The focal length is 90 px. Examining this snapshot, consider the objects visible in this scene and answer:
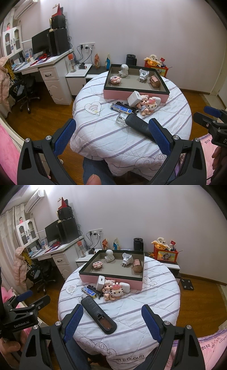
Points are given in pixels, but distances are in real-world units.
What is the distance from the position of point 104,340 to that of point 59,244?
1522 mm

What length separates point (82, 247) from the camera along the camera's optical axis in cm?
118.2

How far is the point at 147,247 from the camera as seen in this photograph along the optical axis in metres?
1.178

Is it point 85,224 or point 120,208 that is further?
point 85,224

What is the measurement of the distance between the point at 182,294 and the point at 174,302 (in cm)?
113.6

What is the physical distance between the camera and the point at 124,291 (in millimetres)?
327

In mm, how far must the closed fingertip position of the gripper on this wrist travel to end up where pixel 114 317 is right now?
155

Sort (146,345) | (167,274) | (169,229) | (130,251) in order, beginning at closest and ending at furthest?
1. (146,345)
2. (167,274)
3. (130,251)
4. (169,229)

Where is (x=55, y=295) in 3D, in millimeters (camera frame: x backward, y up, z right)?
(-1401, -241, -1060)

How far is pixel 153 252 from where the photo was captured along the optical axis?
3.912 feet

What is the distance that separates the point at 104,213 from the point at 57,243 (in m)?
0.967

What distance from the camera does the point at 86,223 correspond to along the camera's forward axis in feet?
3.736

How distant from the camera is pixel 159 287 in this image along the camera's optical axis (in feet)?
1.059

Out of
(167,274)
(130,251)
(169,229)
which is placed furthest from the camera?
(169,229)

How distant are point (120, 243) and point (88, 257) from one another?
52.8 centimetres

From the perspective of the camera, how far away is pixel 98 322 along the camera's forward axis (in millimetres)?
245

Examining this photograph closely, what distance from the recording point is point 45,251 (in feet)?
4.004

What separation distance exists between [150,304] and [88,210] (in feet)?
4.797

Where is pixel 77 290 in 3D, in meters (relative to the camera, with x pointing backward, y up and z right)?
(-0.376, -0.036, -0.153)

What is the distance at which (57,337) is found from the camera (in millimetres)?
52

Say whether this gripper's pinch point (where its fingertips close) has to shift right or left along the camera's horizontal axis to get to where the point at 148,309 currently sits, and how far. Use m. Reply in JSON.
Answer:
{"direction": "right", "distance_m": 0.043}

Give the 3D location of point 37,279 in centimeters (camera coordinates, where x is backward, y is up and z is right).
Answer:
(-129.1, 5.4, -147.9)

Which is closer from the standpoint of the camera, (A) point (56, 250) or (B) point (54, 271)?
(A) point (56, 250)

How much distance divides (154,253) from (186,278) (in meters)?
0.867

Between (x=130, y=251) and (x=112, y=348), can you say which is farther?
(x=130, y=251)

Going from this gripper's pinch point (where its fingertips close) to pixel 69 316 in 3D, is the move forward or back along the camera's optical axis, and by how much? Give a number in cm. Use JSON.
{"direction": "back", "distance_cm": 4.7}

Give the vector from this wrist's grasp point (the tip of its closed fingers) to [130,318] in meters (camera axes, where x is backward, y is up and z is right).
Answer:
(-0.123, -0.076, 0.057)
